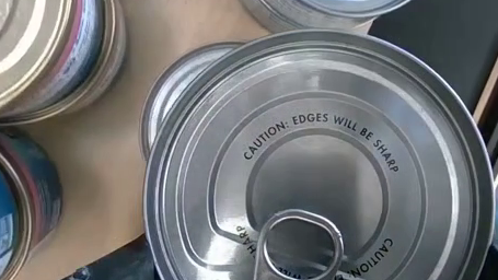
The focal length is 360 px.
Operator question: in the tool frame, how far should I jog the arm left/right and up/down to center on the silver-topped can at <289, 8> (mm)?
Move the gripper 8 mm to the left and 73 mm up.
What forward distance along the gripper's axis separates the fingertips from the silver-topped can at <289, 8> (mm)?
The silver-topped can at <289, 8>: 72 mm.
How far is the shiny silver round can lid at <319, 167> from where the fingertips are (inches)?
approx 1.2 in
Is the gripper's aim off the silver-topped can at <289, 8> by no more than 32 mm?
Nope
